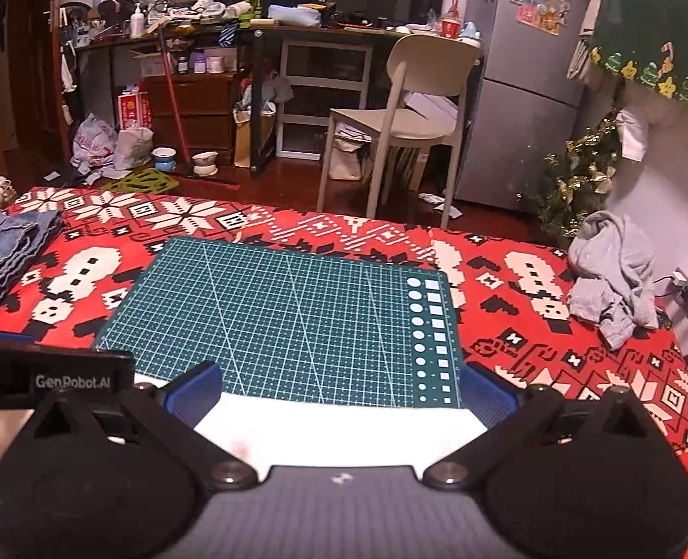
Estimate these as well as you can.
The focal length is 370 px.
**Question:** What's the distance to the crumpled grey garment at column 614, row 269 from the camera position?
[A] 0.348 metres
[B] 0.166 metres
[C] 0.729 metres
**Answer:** A

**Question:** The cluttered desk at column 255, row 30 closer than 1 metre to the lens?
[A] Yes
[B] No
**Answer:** B

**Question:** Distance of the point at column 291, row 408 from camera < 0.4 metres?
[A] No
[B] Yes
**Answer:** B

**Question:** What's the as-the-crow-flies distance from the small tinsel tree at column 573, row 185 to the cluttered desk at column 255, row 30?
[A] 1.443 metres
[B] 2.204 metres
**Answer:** A

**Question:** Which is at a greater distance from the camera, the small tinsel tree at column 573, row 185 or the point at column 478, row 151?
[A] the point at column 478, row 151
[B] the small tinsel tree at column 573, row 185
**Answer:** A

